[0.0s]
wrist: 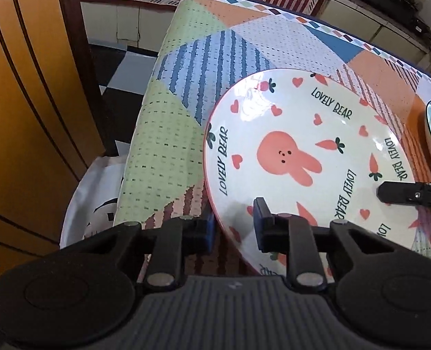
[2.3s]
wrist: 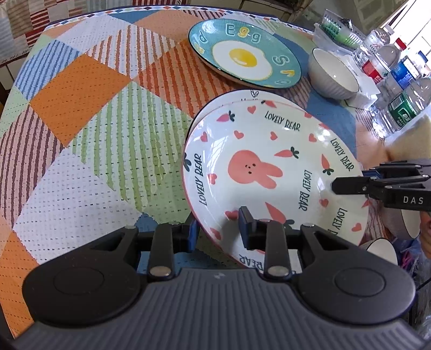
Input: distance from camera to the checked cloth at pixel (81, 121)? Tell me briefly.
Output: Maybe 19.5 cm.
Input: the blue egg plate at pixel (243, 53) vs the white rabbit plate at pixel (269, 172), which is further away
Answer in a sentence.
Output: It would be the blue egg plate.
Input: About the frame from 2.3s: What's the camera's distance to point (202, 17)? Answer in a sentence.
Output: It's 35.2 cm away.
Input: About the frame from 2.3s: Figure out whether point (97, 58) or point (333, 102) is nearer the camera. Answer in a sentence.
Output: That would be point (97, 58).
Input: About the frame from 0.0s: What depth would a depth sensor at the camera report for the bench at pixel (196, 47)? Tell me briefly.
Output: Somewhere near 24.1 cm.
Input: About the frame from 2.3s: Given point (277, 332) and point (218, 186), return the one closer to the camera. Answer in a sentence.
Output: Pretty sure it's point (277, 332).
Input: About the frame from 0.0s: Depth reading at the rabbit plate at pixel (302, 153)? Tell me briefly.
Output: Around 20.3 cm.
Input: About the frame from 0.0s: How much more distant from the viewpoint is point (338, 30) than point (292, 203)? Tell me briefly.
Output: 15.7 cm more distance.
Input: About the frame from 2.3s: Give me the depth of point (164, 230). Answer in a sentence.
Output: The depth is 9.2 cm.
